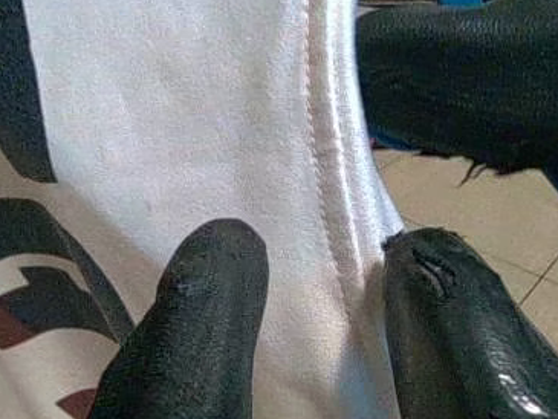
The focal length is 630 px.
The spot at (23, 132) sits 15 cm from the camera.
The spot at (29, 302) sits 22 cm from the camera.
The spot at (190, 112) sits 12 cm from the camera.
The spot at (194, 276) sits 8 cm from the camera.
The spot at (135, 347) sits 7 cm from the camera.
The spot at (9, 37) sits 14 cm from the camera.
